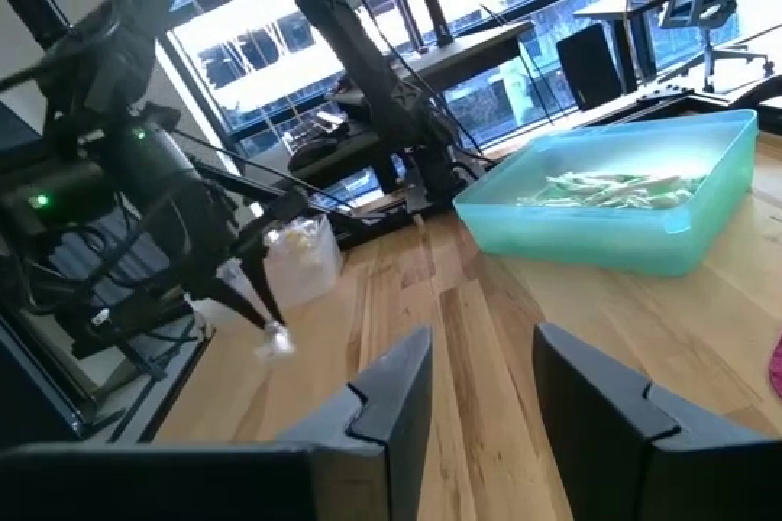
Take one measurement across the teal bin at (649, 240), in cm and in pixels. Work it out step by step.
Actual span ≈ 26.8 cm
Opposite edges: (466, 222), (747, 187)
Span in the image = √((747 − 466)² + (222 − 187)²) = 283 px
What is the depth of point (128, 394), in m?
2.54
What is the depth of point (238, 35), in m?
3.21
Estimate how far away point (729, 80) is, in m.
3.05
